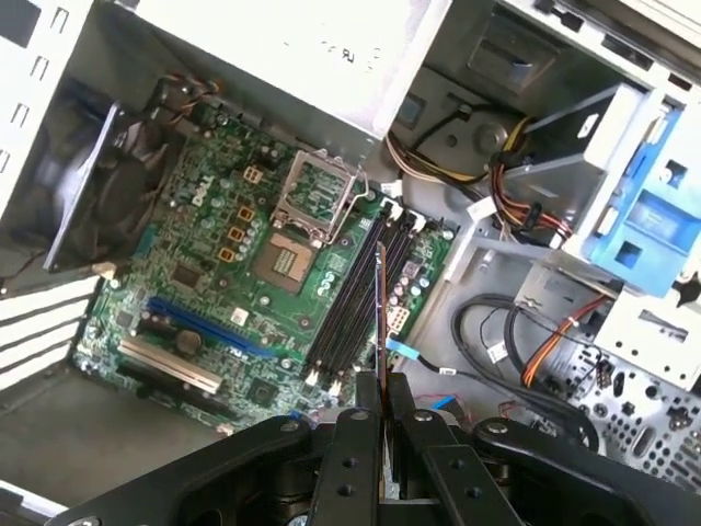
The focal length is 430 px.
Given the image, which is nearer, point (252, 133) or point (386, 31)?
point (386, 31)

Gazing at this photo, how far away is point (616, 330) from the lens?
0.729ft

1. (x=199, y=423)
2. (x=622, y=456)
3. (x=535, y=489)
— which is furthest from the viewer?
(x=199, y=423)

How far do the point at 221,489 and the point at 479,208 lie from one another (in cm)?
28.9

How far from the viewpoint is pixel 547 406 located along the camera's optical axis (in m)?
0.345

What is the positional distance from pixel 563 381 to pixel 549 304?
0.323 feet

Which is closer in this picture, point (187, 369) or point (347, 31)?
point (347, 31)

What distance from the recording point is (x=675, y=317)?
223 mm

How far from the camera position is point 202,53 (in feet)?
0.688

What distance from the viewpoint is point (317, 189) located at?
1.154ft

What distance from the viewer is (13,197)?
194 mm

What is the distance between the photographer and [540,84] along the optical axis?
10.43 inches

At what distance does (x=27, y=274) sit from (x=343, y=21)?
225 mm

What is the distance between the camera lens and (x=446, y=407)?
0.344 metres

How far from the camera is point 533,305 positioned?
0.325 metres

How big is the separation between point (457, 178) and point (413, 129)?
5.4 centimetres

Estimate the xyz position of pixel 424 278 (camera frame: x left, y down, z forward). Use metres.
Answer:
(-0.060, 0.009, 0.355)

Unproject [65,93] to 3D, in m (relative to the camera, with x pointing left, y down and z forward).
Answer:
(0.130, -0.079, 0.195)

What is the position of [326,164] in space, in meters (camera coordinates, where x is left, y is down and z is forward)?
(0.018, -0.078, 0.325)

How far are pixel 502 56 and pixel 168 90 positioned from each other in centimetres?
20.7

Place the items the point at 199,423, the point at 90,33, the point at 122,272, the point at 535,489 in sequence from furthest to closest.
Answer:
the point at 199,423 → the point at 122,272 → the point at 90,33 → the point at 535,489

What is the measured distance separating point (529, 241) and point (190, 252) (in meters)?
0.278
